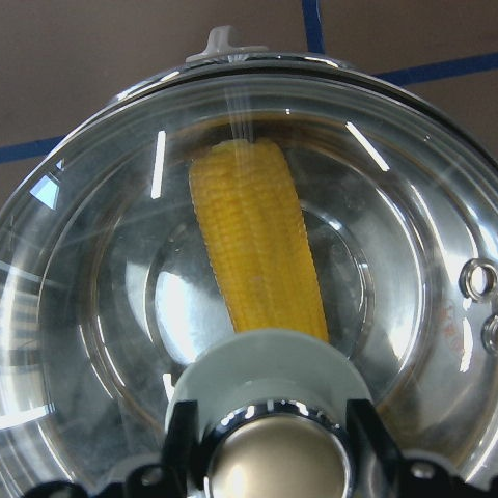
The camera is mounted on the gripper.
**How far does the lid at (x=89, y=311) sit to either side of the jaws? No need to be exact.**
left 9 centimetres

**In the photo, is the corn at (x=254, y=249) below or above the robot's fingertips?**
above

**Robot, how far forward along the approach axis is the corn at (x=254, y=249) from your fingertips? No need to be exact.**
roughly 7 centimetres

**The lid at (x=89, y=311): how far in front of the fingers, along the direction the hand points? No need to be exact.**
roughly 9 centimetres

